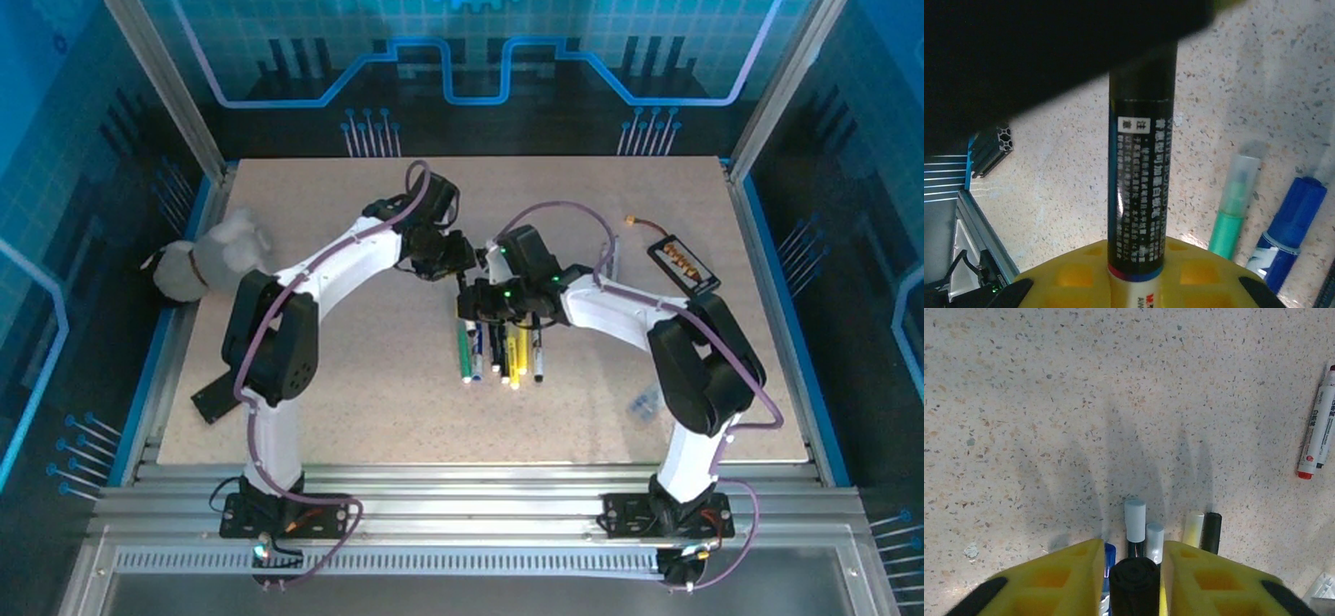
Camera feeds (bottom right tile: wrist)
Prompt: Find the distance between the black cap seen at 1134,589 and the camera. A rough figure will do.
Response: 8 centimeters

